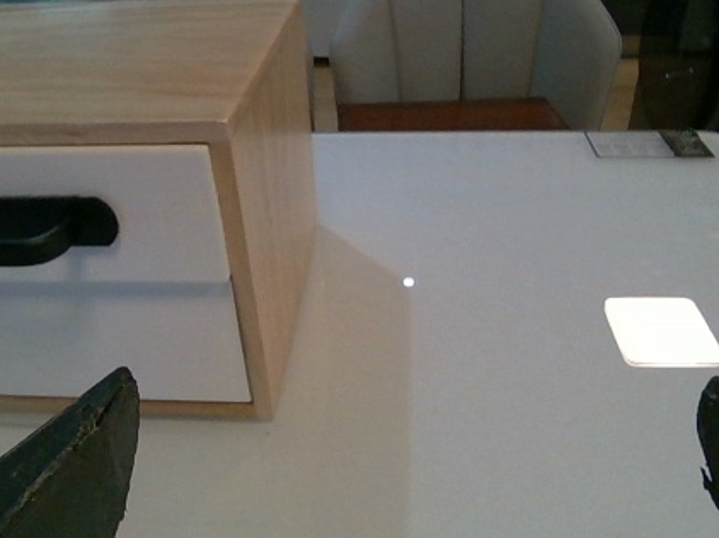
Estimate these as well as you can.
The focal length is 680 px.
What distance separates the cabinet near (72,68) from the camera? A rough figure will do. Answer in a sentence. The camera sees the cabinet near (72,68) at a depth of 41 cm.
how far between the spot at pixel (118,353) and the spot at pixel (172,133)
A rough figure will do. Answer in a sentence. Taking depth into account, the spot at pixel (118,353) and the spot at pixel (172,133) are 16 cm apart.
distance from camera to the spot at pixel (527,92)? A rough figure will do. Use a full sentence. The distance between the camera and the spot at pixel (527,92) comes out to 125 cm.
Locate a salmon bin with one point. I don't see the salmon bin anywhere in the frame.
